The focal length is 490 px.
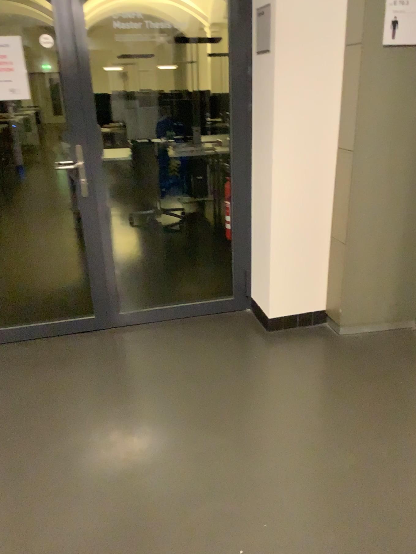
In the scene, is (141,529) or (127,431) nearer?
(141,529)

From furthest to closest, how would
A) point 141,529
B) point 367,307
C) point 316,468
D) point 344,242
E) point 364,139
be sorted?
point 367,307, point 344,242, point 364,139, point 316,468, point 141,529

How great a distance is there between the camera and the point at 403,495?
176 centimetres

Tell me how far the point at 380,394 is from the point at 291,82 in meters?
1.60

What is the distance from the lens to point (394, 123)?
2484 millimetres

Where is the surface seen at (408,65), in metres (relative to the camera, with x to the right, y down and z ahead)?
(0.99, -1.04, 2.40)

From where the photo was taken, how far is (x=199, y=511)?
172 cm

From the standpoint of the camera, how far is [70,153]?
8.84ft

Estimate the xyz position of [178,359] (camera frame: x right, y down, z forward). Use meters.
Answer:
(-0.16, 0.45, 2.66)

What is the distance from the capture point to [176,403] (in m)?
2.30

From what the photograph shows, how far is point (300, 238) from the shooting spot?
281 centimetres

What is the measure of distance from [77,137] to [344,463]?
2.08m

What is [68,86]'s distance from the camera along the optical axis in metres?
2.53

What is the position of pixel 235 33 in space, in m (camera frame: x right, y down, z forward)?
(0.16, -1.35, 2.70)

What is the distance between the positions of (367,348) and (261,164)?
1.22 m

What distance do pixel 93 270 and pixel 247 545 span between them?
71.6 inches

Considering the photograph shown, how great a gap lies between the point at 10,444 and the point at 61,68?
1.85 metres

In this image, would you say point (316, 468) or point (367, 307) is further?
point (367, 307)

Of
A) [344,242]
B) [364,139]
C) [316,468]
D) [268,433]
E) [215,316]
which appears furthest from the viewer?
[215,316]

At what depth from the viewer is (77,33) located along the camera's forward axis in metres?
2.47

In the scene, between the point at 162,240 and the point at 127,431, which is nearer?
the point at 127,431

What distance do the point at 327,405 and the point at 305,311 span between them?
34.1 inches

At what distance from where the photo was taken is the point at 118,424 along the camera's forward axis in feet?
7.14
